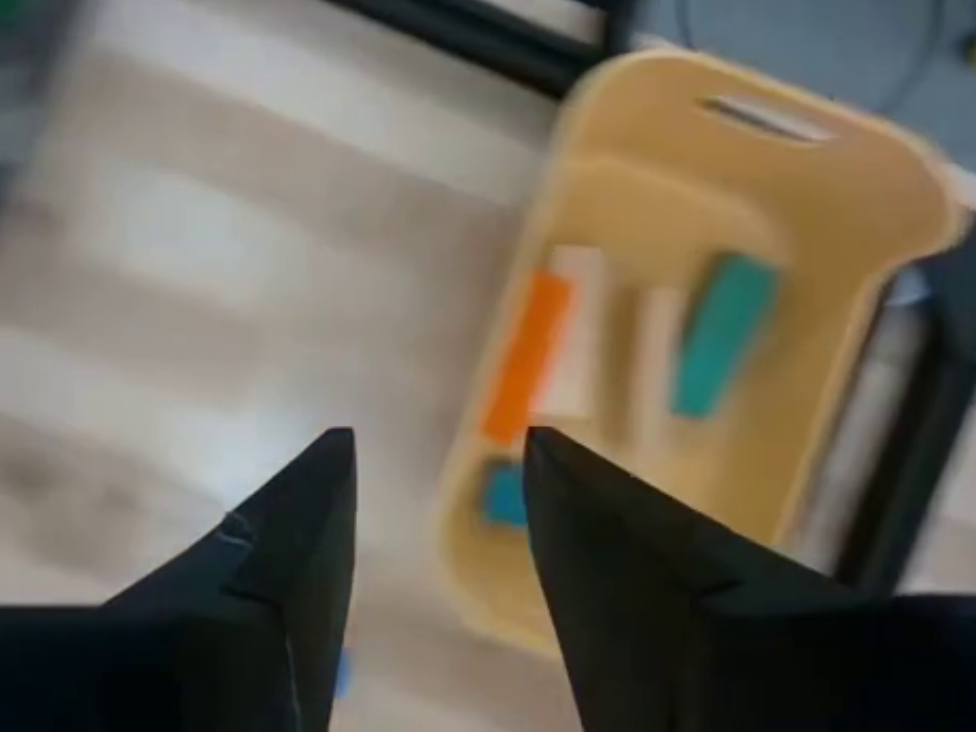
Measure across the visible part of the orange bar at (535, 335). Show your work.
True size ≈ 7.6 cm
Opposite edges: (498, 441), (557, 275)
Size in the image = √((557 − 498)² + (441 − 275)²) = 176 px
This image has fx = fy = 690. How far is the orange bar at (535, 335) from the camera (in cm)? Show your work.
Depth = focal length × true size / size in the image = 690 × 7.6 / 176 = 29.8 cm
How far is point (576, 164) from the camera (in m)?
0.304
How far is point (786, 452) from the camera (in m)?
0.282
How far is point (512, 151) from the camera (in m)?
0.308
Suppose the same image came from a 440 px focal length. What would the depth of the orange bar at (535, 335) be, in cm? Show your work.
Depth = focal length × true size / size in the image = 440 × 7.6 / 176 = 19.0 cm
